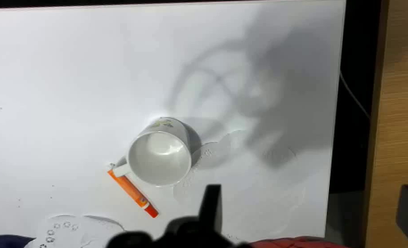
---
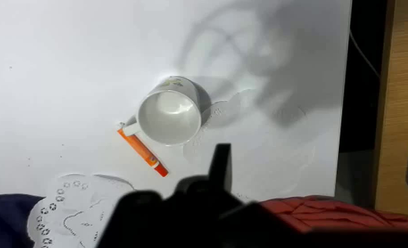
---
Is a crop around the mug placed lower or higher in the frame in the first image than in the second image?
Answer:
Lower.
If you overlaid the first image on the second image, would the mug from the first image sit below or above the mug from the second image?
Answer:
Below.
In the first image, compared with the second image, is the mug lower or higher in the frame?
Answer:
Lower.
